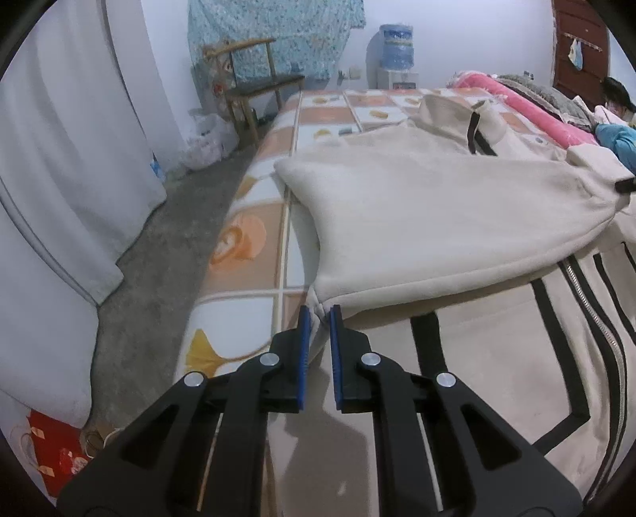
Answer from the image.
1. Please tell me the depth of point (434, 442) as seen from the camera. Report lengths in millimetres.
49 mm
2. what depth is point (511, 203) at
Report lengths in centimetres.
16.9 cm
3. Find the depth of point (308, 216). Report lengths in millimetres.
206 mm
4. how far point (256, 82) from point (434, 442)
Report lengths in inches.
66.0 in
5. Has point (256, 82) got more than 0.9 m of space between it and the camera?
yes
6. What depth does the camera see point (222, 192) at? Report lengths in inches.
45.0 in
